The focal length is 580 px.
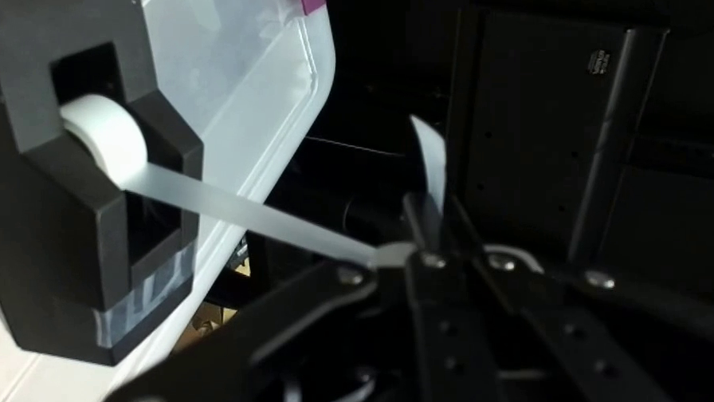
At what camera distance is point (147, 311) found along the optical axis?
0.767 feet

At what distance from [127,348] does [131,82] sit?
104mm

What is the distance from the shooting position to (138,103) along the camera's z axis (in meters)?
0.21

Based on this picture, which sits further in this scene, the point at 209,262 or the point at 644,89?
the point at 644,89

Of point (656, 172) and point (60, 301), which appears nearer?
point (60, 301)

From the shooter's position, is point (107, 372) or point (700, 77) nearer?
point (107, 372)

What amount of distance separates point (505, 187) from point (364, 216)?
0.19 m

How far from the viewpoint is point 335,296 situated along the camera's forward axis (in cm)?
11.3

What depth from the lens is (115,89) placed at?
0.21 metres

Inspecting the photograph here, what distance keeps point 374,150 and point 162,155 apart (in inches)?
23.23

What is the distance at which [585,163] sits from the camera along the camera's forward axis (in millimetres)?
650

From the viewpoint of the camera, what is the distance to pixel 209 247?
380mm

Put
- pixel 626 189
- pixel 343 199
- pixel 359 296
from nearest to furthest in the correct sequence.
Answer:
pixel 359 296 → pixel 626 189 → pixel 343 199

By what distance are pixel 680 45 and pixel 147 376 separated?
2.011ft

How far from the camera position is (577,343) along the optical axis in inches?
3.79

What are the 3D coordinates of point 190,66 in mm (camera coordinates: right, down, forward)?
(-94, -76, 322)

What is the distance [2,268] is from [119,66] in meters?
0.08

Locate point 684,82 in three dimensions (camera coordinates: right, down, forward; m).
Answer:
(0.321, -0.117, 0.584)

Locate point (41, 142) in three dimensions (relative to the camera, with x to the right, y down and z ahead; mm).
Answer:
(-102, -19, 183)

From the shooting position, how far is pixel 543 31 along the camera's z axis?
1.966 feet

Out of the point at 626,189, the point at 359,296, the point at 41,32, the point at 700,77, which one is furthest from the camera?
the point at 626,189

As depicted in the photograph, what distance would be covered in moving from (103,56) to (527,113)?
1.753ft

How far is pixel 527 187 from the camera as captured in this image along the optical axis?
0.70 meters
